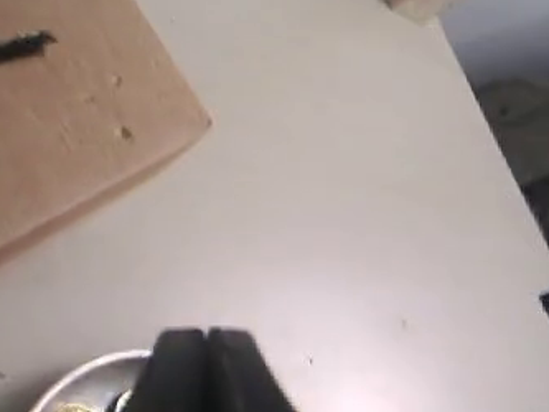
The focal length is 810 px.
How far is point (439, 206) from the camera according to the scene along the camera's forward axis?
806mm

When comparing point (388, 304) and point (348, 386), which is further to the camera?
point (388, 304)

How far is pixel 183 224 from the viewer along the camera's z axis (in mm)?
498

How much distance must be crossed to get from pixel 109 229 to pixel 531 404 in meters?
0.467

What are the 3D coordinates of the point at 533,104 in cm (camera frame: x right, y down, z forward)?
(37.1, -14.7, 120.9)

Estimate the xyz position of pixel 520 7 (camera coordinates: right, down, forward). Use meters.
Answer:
(0.357, -0.291, 1.218)

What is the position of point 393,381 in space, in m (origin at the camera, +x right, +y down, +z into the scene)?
(0.084, 0.125, 0.597)

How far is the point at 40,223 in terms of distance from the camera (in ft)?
0.884

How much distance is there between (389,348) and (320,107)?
0.221 m

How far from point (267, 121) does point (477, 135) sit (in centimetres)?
43.1

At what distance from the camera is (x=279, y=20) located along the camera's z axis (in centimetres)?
73.6

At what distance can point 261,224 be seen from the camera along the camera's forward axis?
56.3cm

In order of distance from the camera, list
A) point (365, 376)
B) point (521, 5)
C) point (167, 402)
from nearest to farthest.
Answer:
point (167, 402), point (365, 376), point (521, 5)

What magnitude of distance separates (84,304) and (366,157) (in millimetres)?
385

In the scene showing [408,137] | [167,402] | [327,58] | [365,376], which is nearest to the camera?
[167,402]

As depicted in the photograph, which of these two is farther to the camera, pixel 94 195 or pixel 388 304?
pixel 388 304

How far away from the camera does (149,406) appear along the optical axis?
0.092 metres

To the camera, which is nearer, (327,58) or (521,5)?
(327,58)

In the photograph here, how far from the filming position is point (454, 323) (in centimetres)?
71.0

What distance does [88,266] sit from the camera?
1.389 ft

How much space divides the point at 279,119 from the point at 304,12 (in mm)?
182

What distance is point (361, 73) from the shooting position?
32.30 inches

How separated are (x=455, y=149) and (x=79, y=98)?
0.659 metres
